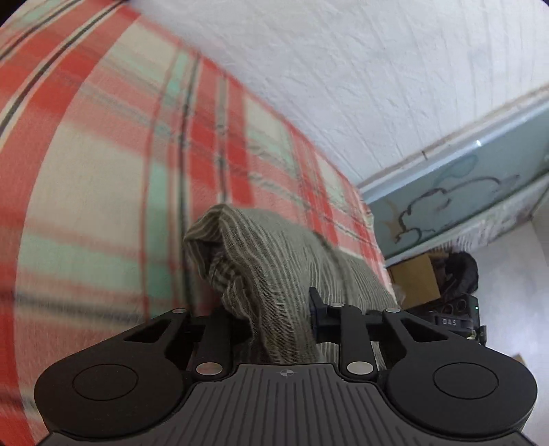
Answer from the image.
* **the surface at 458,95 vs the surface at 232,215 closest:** The surface at 232,215.
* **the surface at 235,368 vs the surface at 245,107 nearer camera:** The surface at 235,368.
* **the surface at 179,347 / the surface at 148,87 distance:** 0.238 meters.
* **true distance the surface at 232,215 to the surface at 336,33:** 0.440 meters.
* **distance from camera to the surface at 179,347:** 0.076 meters.
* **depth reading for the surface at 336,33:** 0.356 meters.
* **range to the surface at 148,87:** 0.196 meters.
